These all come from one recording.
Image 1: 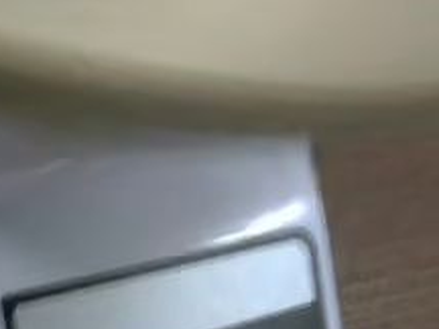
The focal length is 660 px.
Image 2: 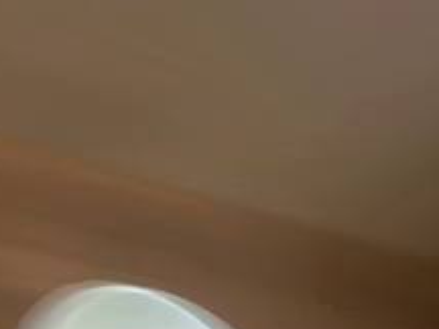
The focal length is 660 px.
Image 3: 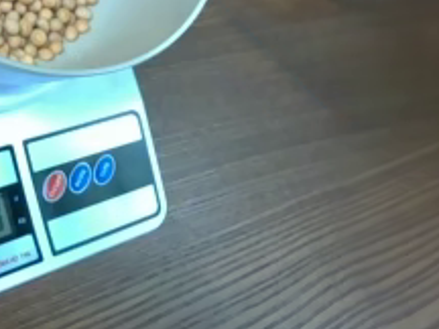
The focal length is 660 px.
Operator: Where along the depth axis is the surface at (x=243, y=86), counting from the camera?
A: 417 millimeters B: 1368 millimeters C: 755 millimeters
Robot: A
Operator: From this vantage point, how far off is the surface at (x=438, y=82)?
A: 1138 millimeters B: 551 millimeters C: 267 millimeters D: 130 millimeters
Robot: B
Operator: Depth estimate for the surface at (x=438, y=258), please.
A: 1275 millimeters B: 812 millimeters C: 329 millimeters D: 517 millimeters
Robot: D
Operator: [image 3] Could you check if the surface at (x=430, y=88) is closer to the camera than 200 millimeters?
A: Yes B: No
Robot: B
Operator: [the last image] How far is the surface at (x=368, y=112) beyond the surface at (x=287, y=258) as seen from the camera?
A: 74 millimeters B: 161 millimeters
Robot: A
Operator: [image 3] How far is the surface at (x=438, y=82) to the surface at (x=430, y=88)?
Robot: 12 millimeters
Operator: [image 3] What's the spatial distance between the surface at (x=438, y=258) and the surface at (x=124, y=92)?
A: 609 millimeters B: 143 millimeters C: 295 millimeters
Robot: C
